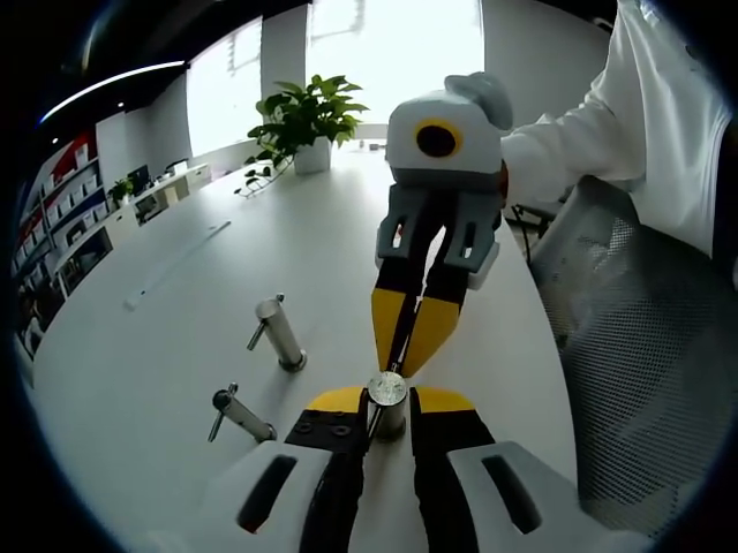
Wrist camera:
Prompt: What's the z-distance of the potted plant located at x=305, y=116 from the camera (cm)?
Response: Estimated at 61.3 centimeters.

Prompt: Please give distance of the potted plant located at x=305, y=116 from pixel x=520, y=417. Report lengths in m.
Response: ~0.861 meters

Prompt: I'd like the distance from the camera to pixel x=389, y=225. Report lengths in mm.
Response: 161 millimeters from the camera.

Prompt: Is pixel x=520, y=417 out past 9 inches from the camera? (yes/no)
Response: no

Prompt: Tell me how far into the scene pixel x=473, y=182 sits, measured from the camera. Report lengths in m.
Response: Estimated at 0.142 meters.

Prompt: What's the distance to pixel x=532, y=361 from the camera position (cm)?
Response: Maybe 18.7 centimeters.

